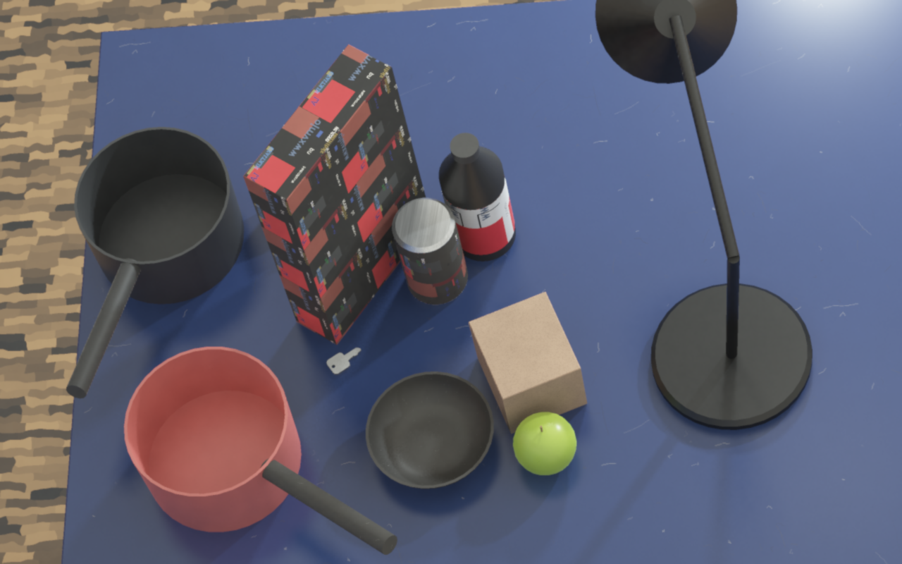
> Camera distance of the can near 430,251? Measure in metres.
2.95 m
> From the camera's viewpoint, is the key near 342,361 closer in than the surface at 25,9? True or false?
true
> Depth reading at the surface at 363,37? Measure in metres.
3.23 m
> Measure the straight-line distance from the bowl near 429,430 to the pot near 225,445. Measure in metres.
0.22 m
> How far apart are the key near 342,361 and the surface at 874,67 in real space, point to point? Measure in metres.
0.67 m
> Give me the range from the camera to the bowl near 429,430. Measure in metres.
2.98 m
